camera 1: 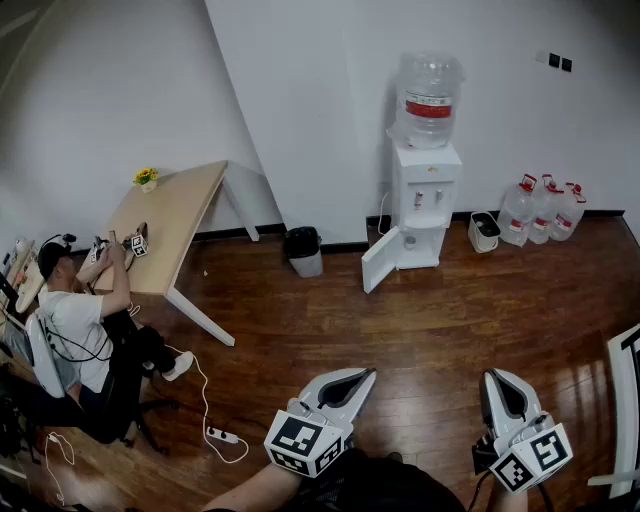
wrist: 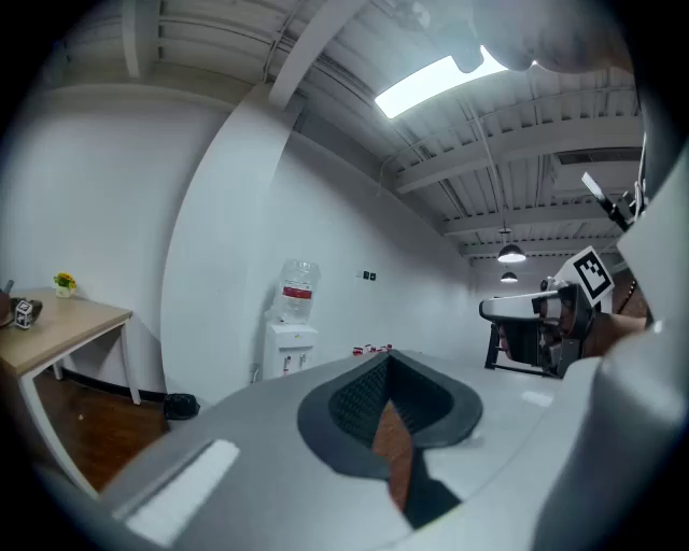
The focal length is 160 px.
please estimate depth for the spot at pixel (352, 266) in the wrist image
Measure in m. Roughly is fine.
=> 1.8 m
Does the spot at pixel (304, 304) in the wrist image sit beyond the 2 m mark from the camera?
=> No
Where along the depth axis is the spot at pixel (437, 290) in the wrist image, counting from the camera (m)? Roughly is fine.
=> 3.2 m
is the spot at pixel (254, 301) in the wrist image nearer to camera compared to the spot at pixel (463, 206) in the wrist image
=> Yes
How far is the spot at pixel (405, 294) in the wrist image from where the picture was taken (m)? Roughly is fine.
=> 2.5 m
